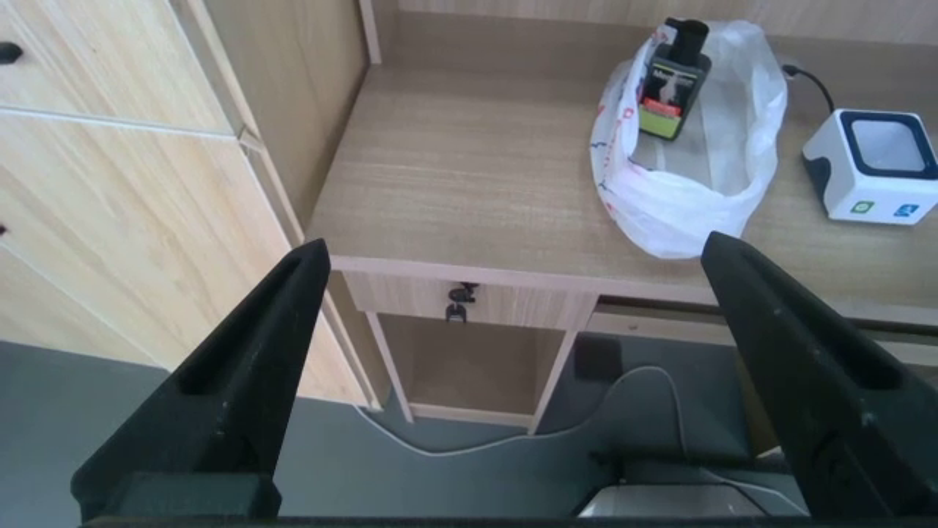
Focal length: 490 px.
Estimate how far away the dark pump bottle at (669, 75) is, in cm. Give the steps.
Physical size: about 6.1 cm
Edge pixels: (648, 67), (699, 87)
Size in pixels = sqrt((699 - 648)^2 + (87 - 67)^2) = 55 px
Depth = focal length * physical size / size in pixels = 490 * 6.1 / 55 = 54.3 cm
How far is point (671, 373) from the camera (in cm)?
120.0
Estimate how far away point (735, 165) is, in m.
0.562
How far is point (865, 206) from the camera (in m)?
0.519
